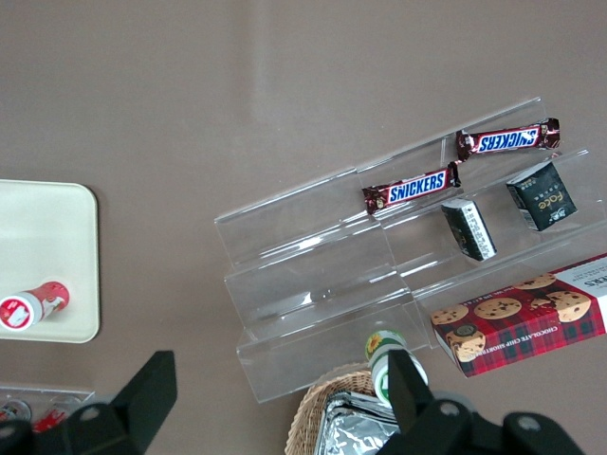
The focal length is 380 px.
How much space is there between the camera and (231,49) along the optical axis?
0.547 meters

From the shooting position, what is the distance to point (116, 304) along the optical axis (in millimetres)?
593

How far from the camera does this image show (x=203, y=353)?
60.3cm

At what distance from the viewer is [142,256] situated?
1.915ft

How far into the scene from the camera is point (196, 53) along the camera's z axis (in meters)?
0.547

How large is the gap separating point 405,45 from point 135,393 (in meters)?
0.563

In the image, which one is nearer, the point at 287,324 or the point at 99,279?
the point at 287,324

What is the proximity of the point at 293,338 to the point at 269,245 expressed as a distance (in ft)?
0.492

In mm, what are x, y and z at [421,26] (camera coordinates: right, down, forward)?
(161, -285, 542)

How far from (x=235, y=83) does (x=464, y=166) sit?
1.168ft

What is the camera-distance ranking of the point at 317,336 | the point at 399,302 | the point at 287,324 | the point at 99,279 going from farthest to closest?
the point at 99,279 > the point at 287,324 > the point at 317,336 > the point at 399,302

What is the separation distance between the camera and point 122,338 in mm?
600

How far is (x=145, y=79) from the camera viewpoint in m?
0.552

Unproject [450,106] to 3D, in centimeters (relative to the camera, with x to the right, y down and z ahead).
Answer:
(20.7, -17.4, 55.6)

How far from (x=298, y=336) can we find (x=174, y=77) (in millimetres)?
410

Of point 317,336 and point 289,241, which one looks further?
point 289,241

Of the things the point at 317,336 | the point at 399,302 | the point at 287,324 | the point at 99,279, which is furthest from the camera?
the point at 99,279

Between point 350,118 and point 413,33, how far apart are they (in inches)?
5.80

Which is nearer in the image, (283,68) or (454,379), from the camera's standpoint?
(283,68)

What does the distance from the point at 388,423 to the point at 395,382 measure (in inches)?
18.64

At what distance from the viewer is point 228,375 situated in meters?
0.609

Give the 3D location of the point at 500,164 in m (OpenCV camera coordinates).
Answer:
(0.278, -0.088, 0.551)

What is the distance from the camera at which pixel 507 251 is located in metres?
0.560
